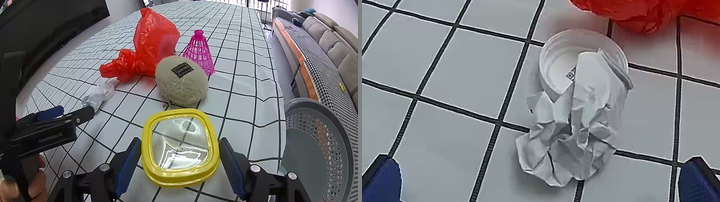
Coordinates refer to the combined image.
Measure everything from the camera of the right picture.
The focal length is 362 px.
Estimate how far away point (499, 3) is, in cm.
19.7
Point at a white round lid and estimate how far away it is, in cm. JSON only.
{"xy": [581, 58], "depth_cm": 13.3}
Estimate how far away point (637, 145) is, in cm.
14.9
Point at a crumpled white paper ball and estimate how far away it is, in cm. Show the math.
Position in the image: (570, 131)
Edge pixels: (552, 185), (595, 52)
Size in pixels = sqrt((595 - 552)^2 + (185 - 52)^2) = 140 px
Real size ≈ 5.2 cm
Distance = focal length * real size / size in pixels = 362 * 5.2 / 140 = 13.4 cm
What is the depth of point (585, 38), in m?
0.17
